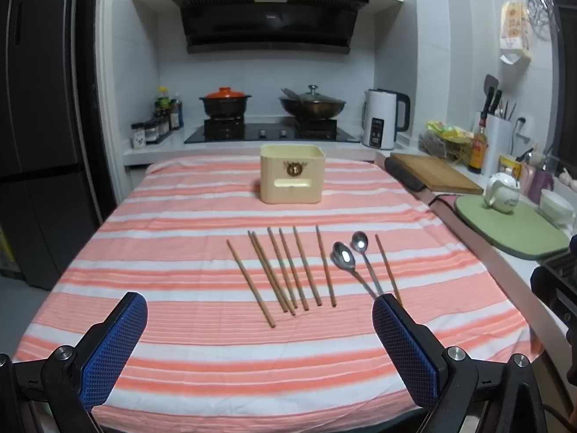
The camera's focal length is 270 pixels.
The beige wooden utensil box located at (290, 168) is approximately 15.6 cm in width.
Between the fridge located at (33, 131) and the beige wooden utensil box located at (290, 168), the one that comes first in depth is the beige wooden utensil box.
